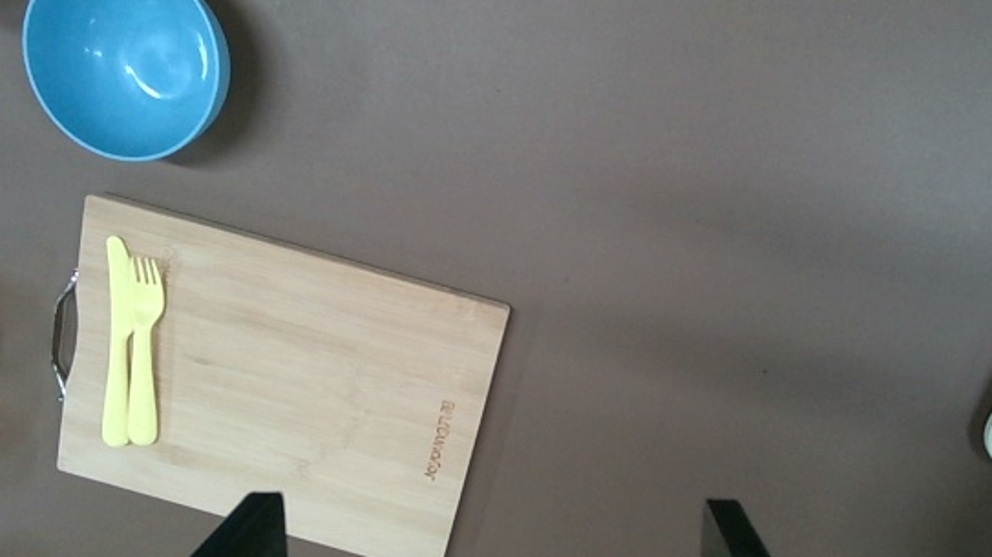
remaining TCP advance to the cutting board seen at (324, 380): 38.1 centimeters
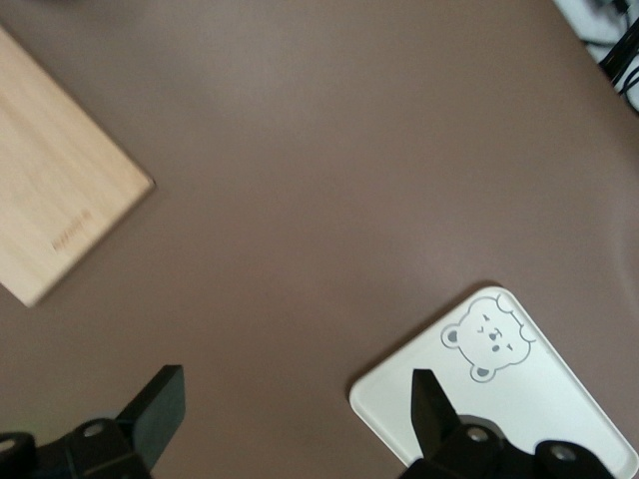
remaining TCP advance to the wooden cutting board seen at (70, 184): 31.3 centimeters
